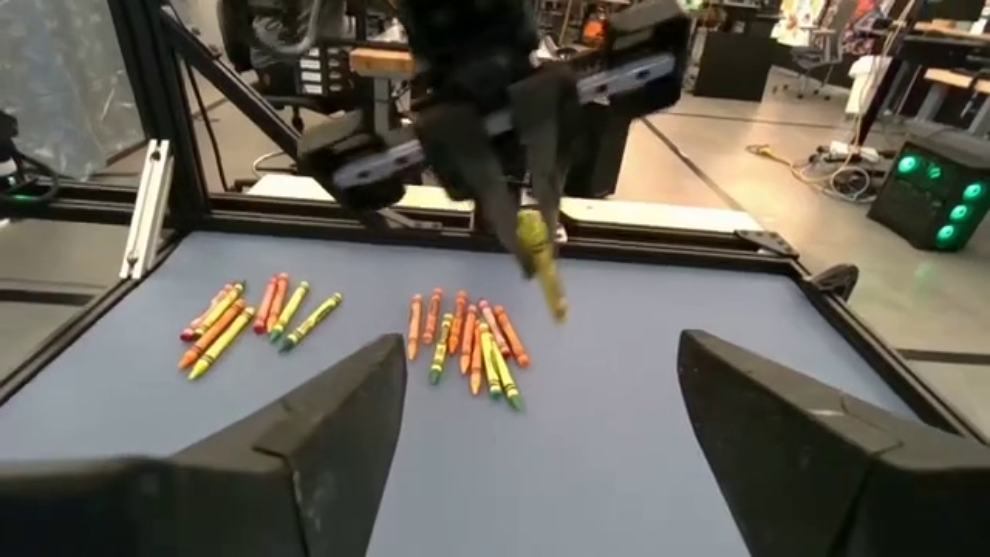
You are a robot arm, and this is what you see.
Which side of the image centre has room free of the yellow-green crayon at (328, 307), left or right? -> right
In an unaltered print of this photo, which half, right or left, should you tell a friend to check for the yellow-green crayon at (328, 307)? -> left
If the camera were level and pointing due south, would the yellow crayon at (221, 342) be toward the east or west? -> east
